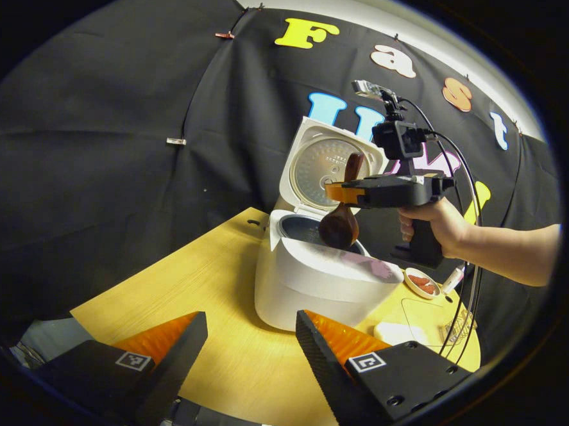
[request] Find the depth of the white rice cooker. (Unit: cm) Number only.
[reply] 26.0
[request] Point to the inner pot.
[reply] (303, 227)
[request] What distance separates pixel (285, 95) from the camera? (Unit: cm) Number only.
[reply] 76.7
[request] Tell me how far into the scene the wooden table at (197, 287) sits, measured from the camera. (Unit: cm) Number only.
[reply] 34.8
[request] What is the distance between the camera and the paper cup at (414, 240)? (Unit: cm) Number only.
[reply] not in frame
